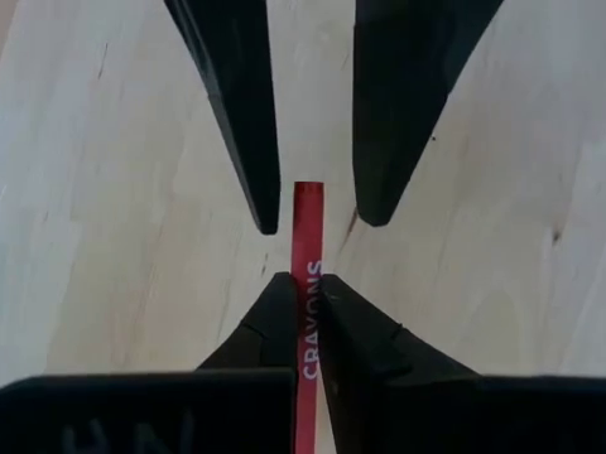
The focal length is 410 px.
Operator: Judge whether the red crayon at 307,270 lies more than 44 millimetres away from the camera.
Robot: yes
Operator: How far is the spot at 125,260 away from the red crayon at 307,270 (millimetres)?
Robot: 153 millimetres
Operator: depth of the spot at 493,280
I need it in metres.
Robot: 0.192 metres
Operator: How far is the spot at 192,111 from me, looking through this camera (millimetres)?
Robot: 223 millimetres
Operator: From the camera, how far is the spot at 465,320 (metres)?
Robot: 0.191 metres
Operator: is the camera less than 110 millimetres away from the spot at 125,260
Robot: no
